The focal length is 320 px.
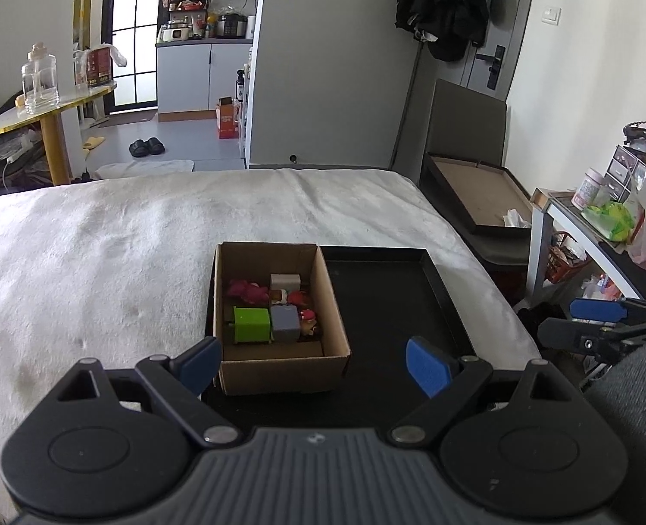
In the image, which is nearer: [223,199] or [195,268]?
[195,268]

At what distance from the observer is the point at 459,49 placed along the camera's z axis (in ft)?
3.549

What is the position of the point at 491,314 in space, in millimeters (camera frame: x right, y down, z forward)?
(308, 94, 520)

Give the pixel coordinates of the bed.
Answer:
(104, 244)

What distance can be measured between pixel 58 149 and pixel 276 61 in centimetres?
107.0

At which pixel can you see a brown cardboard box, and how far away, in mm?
[328, 304], 396 mm

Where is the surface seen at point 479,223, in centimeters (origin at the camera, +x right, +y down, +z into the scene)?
(41.8, -10.3, 77.3)

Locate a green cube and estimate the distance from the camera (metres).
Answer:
(252, 324), 0.381 metres

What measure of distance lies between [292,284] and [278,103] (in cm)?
134.2

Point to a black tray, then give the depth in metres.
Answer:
(440,287), 0.529 metres

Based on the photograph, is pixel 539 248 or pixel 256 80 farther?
pixel 256 80

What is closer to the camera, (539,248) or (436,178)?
(539,248)

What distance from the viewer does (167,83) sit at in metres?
2.103

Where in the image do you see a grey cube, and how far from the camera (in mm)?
(285, 323), 398 mm

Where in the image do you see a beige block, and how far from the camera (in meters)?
[285, 282], 0.455 meters

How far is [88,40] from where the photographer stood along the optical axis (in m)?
1.781

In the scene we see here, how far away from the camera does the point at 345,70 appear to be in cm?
143.7

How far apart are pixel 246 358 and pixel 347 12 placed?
1600 mm

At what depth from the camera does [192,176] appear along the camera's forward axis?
0.758 meters

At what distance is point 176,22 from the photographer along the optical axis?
1.835 meters

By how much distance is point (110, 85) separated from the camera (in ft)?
2.458

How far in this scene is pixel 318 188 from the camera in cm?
78.9

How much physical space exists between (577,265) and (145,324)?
96.1 cm
